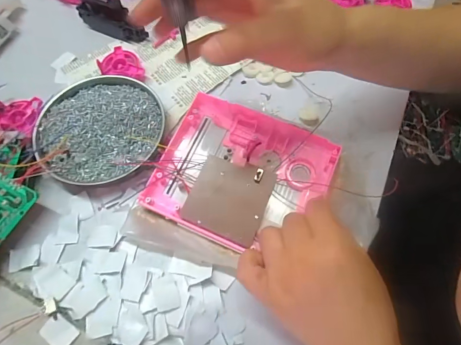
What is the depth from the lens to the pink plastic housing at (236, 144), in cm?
32.1
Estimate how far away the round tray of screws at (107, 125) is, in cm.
36.3
